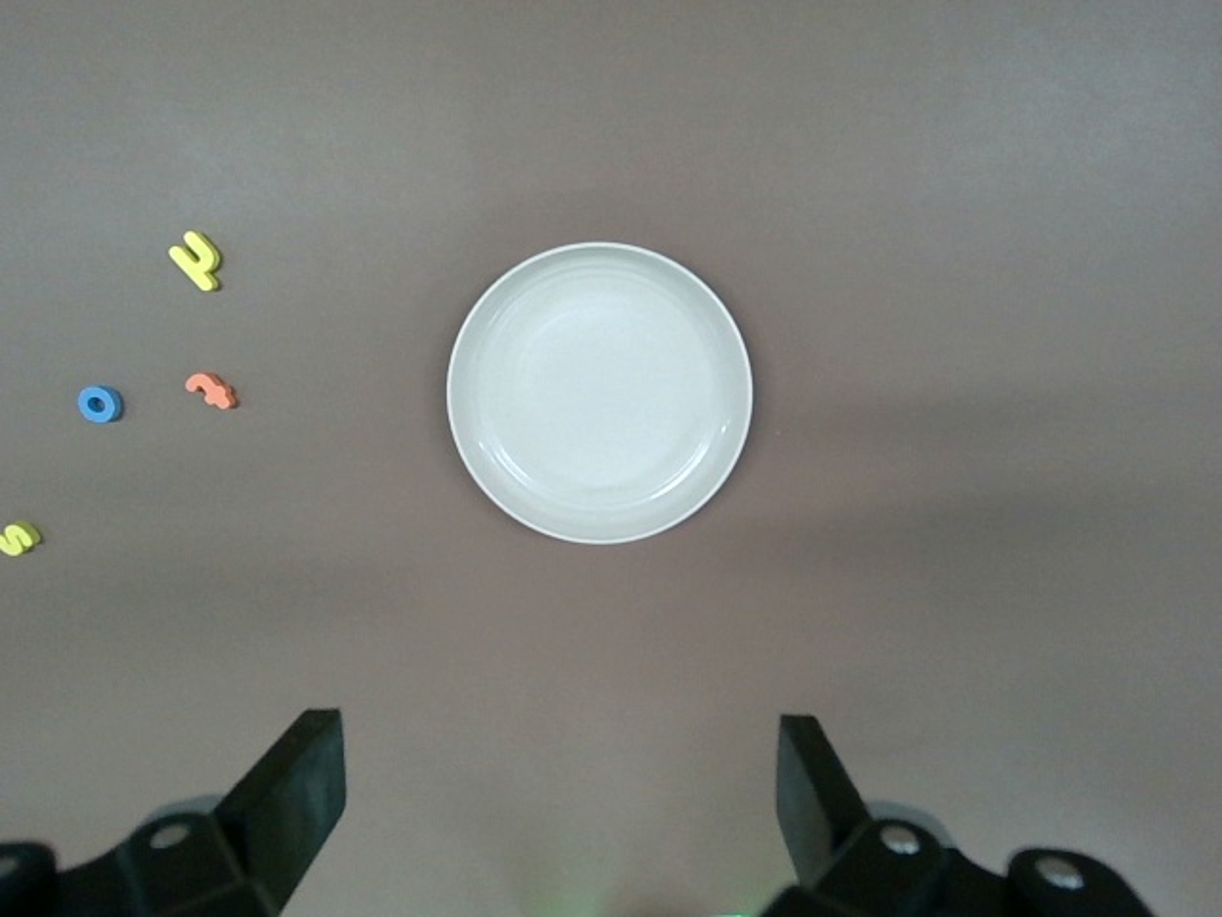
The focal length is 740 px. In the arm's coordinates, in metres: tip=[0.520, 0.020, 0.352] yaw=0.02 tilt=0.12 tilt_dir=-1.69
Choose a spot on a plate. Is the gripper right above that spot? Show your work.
Plate: pixel (600, 381)
Where the gripper would land: (602, 427)
Offset right in the image ≈ -0.001 m
Offset up in the image ≈ 0.032 m
Image right, in the arm's axes = (cos(yaw), sin(yaw)) = (cos(0.02), sin(0.02)) = (1.000, 0.020)
Image up, in the arm's axes = (-sin(yaw), cos(yaw)) = (-0.020, 1.000)
Move = offset right × image right + offset up × image up = -0.001 × (1.000, 0.020) + 0.032 × (-0.020, 1.000) = (-0.002, 0.032) m
Goal = tip + move = (0.520, 0.020) + (-0.002, 0.032) = (0.518, 0.052) m
Distance to move = √((-0.002)² + 0.032²) = 0.032 m
Lined up (within 0.02 m)? 0.032 ≥ 0.02, so no
